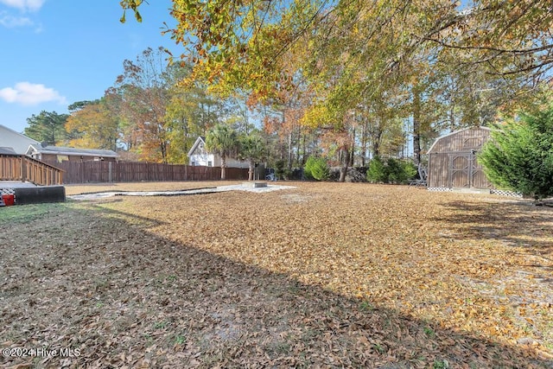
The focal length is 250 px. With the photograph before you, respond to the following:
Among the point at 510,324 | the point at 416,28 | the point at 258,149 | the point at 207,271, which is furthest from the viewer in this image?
the point at 258,149

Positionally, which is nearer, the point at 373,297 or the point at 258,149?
the point at 373,297

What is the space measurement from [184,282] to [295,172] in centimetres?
2314

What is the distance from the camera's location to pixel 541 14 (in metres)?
3.86

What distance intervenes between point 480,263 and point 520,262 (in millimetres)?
556

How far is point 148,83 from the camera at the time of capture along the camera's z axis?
2688cm

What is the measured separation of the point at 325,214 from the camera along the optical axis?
6598mm

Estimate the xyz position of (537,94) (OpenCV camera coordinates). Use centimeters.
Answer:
(582, -201, 556)

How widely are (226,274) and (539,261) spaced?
4.22 meters

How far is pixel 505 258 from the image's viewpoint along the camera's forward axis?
3.53 m

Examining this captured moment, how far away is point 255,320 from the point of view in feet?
7.06

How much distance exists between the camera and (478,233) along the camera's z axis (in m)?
4.81

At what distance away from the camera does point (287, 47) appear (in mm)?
4199

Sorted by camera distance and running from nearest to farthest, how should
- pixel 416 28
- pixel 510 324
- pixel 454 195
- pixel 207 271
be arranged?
pixel 510 324 → pixel 207 271 → pixel 416 28 → pixel 454 195

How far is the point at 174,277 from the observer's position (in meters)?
2.95

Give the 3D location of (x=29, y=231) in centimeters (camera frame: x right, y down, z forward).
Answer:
(-453, 86, 457)

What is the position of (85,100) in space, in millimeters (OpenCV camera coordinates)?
(-27631, -12155, 36094)

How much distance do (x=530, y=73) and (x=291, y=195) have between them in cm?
770

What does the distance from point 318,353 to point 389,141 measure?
25296mm

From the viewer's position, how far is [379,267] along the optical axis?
3.26 metres

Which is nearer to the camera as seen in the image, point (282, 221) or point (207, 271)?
point (207, 271)

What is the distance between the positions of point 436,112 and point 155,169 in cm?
2142

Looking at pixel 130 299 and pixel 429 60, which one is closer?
pixel 130 299
